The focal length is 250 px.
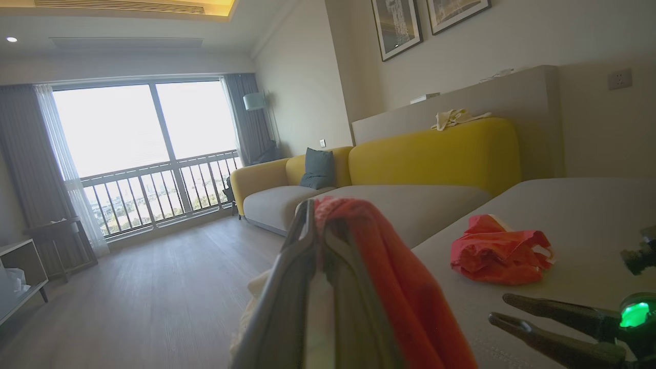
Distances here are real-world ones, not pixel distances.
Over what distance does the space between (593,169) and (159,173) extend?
3967mm

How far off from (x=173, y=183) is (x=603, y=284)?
3.751 metres

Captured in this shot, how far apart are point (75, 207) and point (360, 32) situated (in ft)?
11.111

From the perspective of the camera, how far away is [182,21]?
258.7 centimetres

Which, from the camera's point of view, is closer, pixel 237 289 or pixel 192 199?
pixel 237 289

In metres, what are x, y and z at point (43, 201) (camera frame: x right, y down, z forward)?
(-2.776, 0.235, 2.348)

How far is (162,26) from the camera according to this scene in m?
2.575

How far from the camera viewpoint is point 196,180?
3369 mm

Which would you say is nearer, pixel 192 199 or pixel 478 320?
pixel 478 320

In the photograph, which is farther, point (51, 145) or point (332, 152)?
point (51, 145)

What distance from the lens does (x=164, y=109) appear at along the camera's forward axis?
3162 millimetres

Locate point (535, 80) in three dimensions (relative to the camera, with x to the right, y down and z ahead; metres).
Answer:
(1.019, -0.471, 1.177)

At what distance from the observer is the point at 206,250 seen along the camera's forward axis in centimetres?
223.9

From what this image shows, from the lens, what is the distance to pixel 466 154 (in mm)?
1250

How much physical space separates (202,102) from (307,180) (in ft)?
7.064

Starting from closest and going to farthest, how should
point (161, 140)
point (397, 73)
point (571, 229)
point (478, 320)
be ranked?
point (478, 320), point (571, 229), point (397, 73), point (161, 140)

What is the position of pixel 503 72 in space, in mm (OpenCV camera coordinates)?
(1062, -634, 1469)

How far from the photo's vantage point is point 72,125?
8.699ft

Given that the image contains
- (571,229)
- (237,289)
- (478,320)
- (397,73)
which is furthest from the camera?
(397,73)

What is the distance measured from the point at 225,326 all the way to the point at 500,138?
1.568 meters

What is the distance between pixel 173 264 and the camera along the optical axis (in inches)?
80.68

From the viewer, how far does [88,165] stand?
2.733 metres

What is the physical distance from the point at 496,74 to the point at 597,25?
1.583ft
